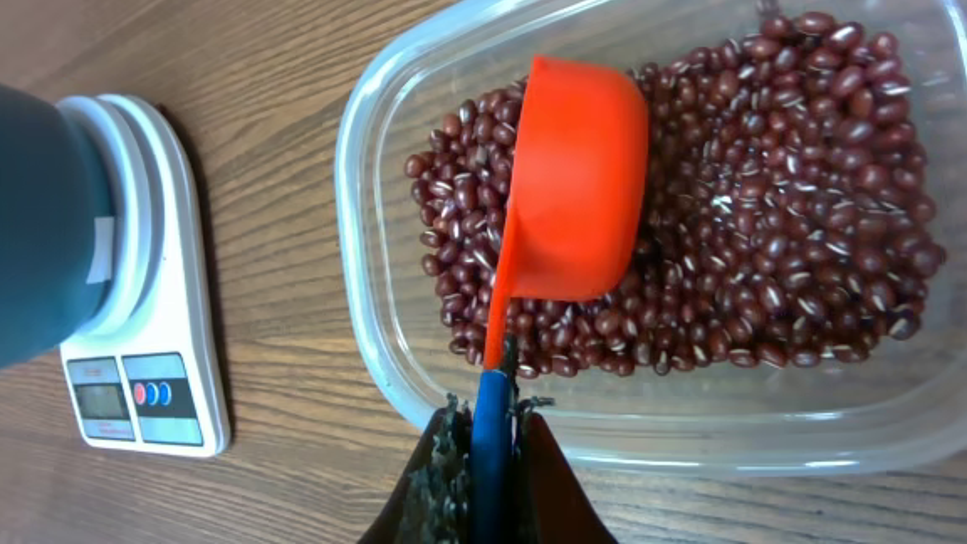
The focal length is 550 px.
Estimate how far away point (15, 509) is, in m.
0.466
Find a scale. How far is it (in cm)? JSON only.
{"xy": [138, 353], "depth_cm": 32.0}
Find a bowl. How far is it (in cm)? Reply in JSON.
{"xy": [623, 4], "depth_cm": 19.1}
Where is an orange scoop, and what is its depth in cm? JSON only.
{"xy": [583, 125], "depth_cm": 11.5}
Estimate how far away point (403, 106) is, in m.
0.160
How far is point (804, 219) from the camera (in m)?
0.142
